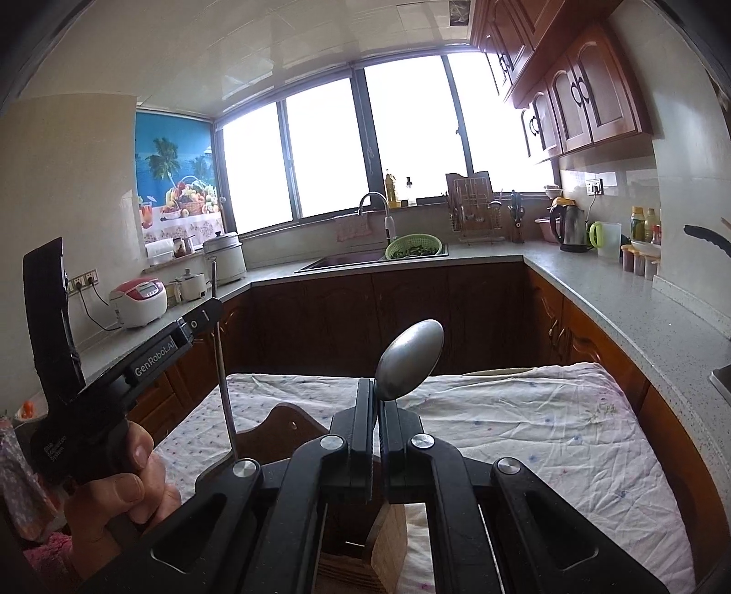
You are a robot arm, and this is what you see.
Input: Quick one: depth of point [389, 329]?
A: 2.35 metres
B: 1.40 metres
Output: B
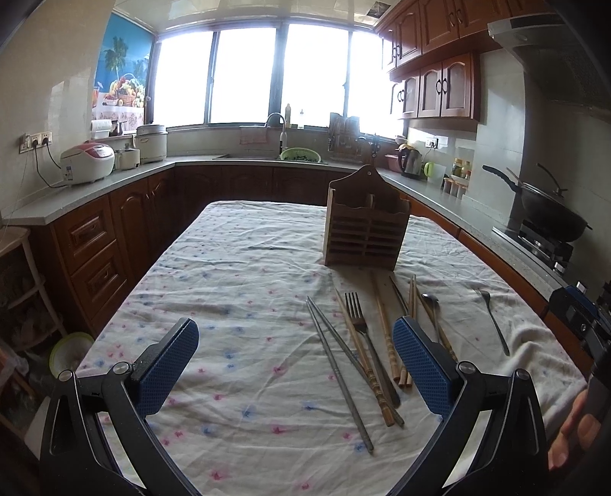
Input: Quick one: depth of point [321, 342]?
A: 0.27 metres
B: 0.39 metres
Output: A
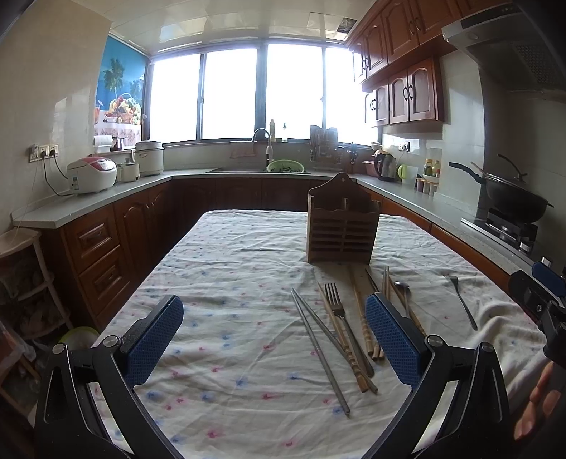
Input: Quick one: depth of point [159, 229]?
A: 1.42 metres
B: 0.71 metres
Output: A
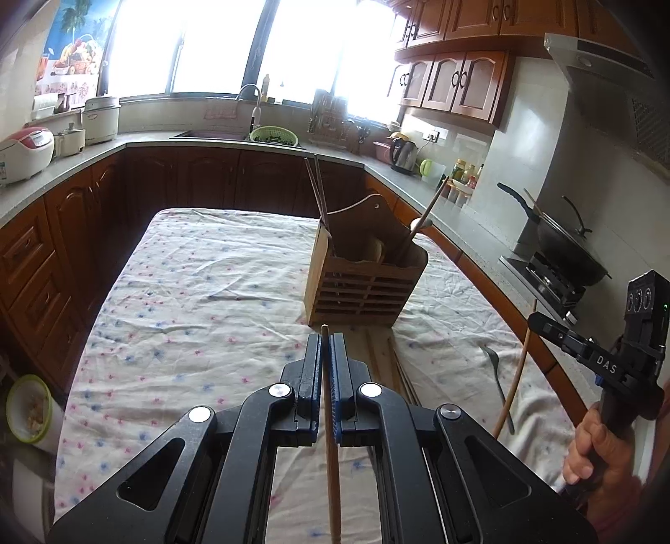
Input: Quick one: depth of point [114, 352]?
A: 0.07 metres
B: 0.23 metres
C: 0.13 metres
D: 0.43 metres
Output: B
